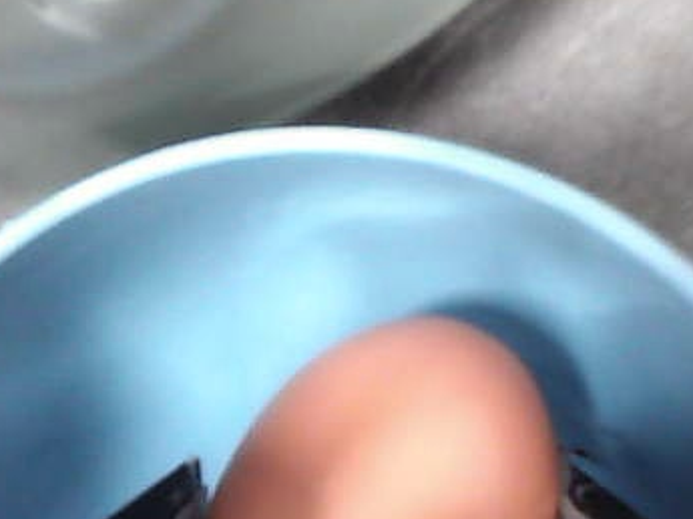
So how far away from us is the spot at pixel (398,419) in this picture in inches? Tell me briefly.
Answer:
That's 4.2 inches.
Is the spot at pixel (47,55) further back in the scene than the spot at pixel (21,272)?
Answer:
yes
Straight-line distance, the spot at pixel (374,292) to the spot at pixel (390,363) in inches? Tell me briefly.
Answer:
Around 0.8 inches, point to point.
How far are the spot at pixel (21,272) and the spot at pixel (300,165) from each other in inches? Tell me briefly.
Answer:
Somewhere around 1.4 inches.
